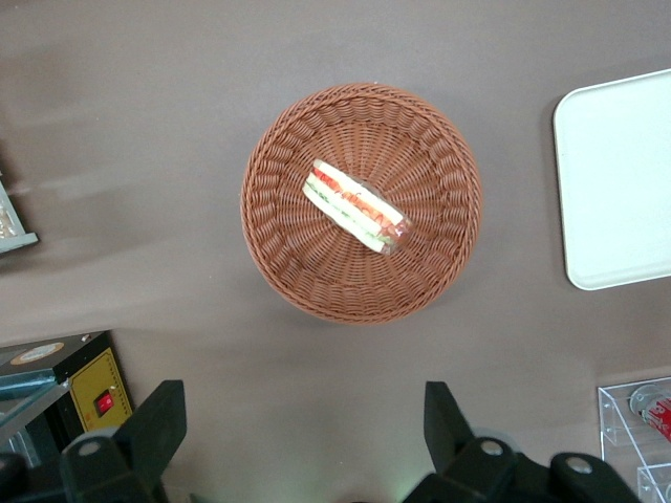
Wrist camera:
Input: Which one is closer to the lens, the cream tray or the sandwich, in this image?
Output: the sandwich
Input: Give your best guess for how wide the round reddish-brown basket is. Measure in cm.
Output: 29.1 cm
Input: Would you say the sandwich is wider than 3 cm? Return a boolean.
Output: true
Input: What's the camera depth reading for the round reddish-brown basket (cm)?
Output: 54.8 cm
